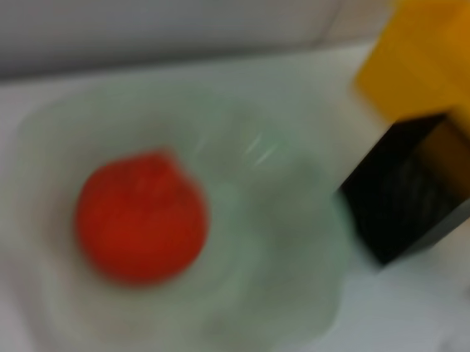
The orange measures 8 cm across.
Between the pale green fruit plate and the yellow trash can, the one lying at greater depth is the yellow trash can.
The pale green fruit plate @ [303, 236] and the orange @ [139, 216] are 13 cm apart.
